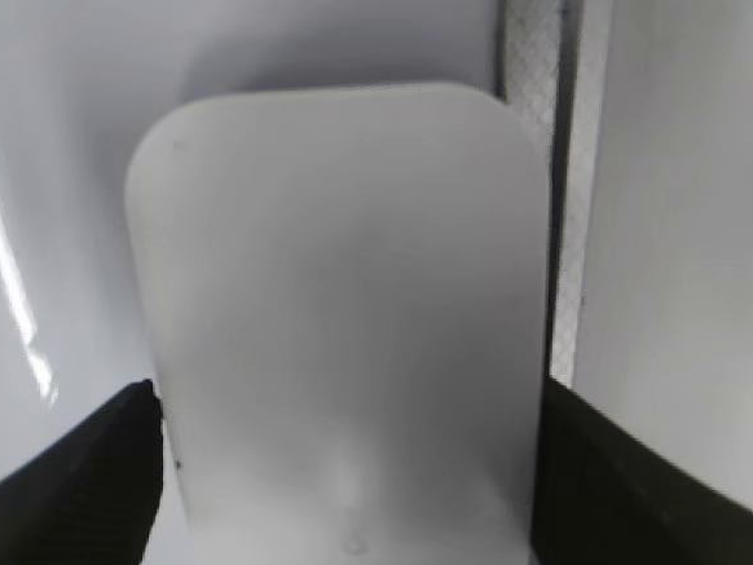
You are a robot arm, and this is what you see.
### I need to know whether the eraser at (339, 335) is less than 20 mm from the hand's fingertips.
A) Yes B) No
B)

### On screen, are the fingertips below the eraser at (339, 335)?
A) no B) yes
B)

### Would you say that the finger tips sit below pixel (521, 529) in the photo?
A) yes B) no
B)

